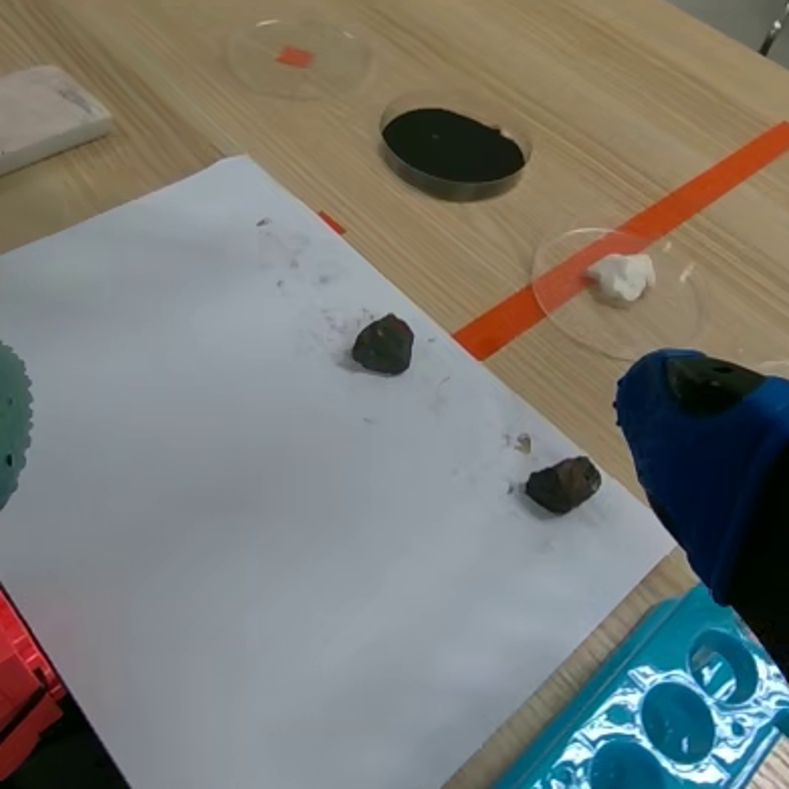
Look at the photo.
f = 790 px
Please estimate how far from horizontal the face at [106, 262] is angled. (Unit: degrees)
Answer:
1
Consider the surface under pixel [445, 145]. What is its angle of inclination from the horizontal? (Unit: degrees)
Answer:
2
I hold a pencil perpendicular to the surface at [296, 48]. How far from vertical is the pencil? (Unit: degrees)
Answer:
1
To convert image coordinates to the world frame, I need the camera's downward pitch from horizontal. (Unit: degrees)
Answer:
54
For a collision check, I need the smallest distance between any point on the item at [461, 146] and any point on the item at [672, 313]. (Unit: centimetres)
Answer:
3.8
